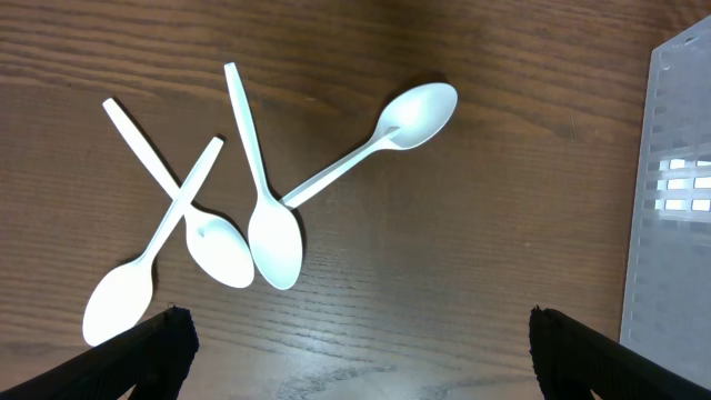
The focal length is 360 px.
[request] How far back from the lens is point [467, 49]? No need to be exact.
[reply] roughly 27cm
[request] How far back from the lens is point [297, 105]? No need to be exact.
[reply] roughly 26cm
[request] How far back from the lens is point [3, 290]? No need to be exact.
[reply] roughly 26cm
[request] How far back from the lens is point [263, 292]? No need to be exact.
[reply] roughly 27cm
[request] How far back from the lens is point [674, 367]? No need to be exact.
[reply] roughly 22cm
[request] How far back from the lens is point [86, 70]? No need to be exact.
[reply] roughly 26cm
